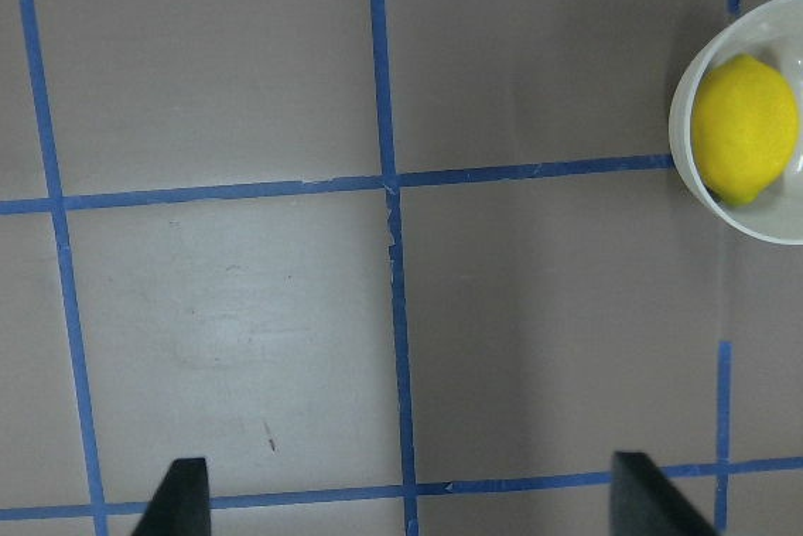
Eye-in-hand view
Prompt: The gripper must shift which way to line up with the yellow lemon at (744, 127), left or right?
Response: Right.

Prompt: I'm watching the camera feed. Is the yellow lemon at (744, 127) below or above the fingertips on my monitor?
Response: Above.

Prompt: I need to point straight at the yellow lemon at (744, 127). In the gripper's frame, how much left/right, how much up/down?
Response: Right by 224 mm / up by 94 mm.

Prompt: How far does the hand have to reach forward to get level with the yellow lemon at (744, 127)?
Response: 254 mm.

